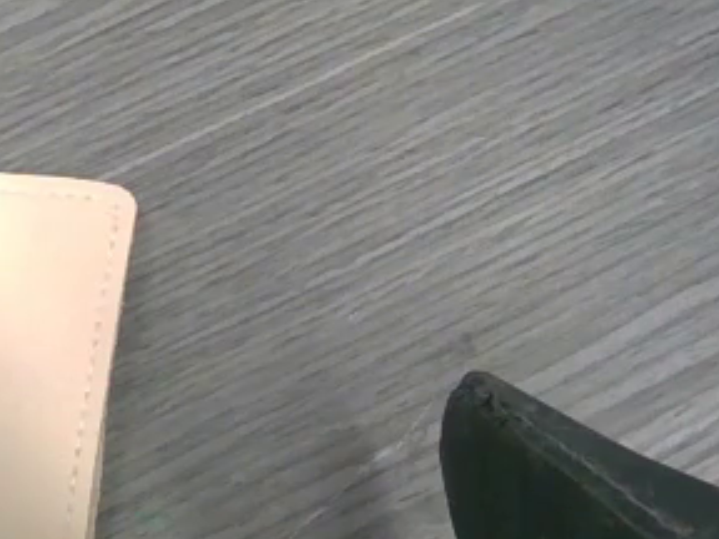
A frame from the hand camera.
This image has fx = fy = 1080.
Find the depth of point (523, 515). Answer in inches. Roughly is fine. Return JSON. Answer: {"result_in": 5}
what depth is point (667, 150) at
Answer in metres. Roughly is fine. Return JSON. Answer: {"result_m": 0.22}
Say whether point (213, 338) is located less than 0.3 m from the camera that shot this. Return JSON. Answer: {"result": true}
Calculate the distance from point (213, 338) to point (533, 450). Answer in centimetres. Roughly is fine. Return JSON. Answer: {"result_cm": 9}
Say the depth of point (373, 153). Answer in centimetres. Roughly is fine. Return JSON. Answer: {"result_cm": 21}
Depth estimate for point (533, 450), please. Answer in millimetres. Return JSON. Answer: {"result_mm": 121}
